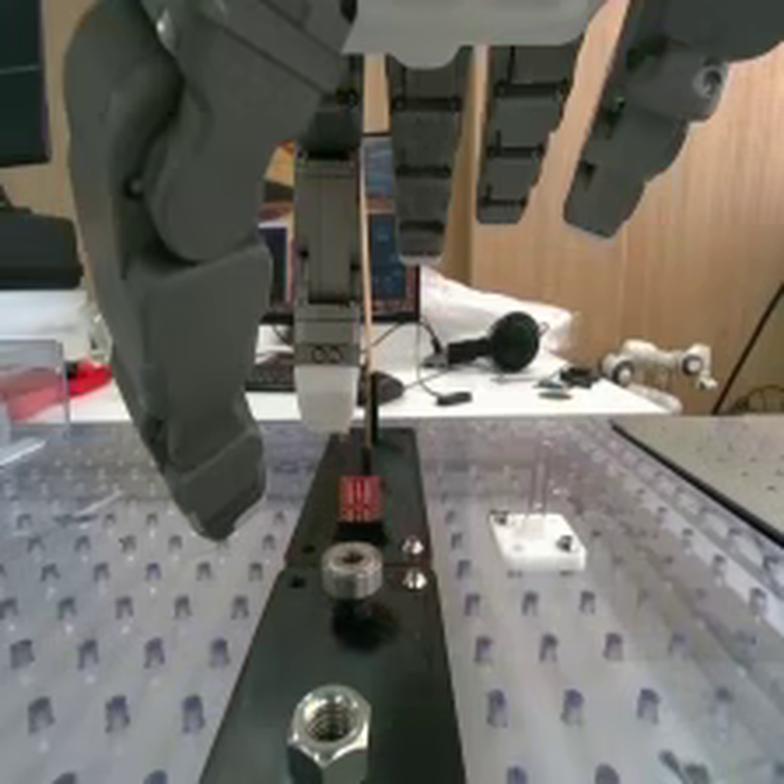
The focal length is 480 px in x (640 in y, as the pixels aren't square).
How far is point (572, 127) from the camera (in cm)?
255.4
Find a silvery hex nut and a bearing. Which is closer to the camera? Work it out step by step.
Silvery hex nut: pixel (330, 729), depth ≈ 11.9 cm
Bearing: pixel (355, 572), depth ≈ 17.6 cm
Comparison: 11.9 < 17.6
Closer to the camera: silvery hex nut
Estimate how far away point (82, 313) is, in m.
1.305
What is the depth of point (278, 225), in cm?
109.0
